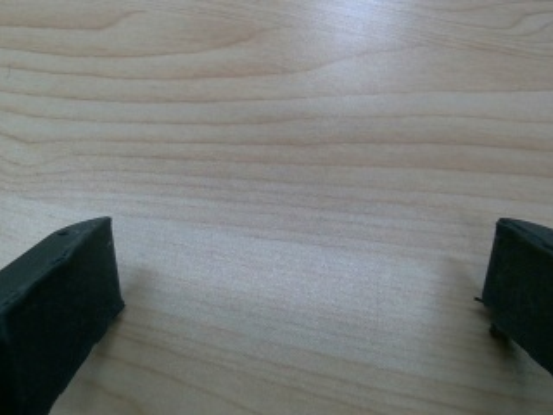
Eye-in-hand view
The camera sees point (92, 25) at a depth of 14.5 centimeters.
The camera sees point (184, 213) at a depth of 10.9 centimeters.
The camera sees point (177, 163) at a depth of 11.6 centimeters.
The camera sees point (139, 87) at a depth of 13.0 centimeters.
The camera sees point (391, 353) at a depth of 9.4 centimeters.
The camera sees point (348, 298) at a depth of 9.9 centimeters.
